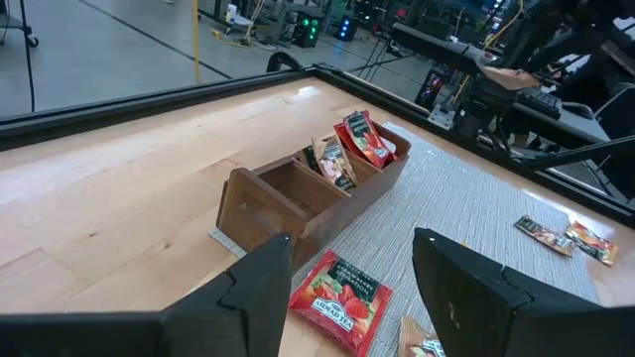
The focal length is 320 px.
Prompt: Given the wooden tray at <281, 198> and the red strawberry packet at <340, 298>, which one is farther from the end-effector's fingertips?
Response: the red strawberry packet

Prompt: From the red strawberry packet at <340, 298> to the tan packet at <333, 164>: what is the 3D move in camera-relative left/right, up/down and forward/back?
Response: left by 0.1 in; up by 4.3 in; forward by 3.2 in

